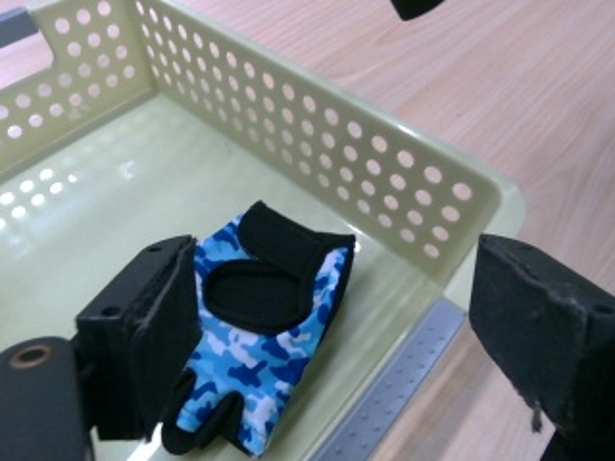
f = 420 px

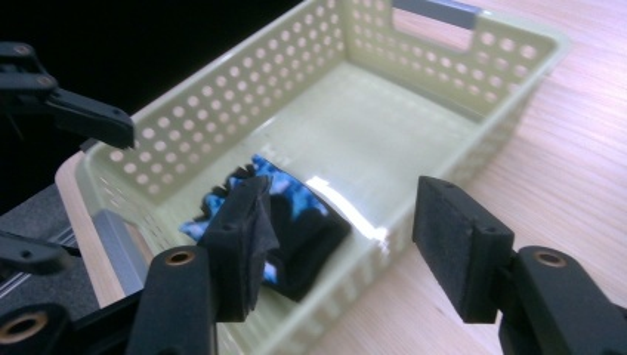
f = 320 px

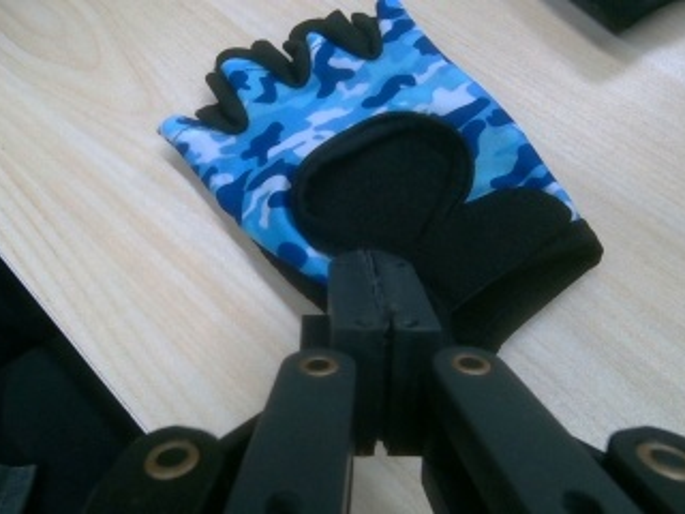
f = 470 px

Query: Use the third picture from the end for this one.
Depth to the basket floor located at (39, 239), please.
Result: 24.7 centimeters
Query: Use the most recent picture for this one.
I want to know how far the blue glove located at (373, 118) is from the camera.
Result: 14.0 centimeters
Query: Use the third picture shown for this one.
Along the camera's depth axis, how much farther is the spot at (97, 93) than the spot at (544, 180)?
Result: 2.6 centimeters
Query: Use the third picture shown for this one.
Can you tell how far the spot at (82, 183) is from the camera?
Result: 14.4 centimeters
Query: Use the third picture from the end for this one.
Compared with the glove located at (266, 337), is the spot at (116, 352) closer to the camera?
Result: Yes
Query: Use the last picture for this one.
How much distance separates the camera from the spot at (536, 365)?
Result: 12.3 centimeters
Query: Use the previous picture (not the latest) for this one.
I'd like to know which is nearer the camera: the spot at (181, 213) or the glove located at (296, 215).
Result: The glove located at (296, 215)
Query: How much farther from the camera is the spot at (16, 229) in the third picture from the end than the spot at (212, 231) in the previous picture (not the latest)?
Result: 17.9 centimeters
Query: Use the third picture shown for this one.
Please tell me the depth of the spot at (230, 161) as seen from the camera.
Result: 13.6 centimeters
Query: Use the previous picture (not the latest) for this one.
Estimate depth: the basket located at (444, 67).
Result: 27.9 centimeters
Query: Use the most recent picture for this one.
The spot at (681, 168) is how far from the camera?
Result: 14.6 centimeters
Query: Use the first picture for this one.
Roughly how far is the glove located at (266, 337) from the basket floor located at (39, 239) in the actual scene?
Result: 16.0 centimeters
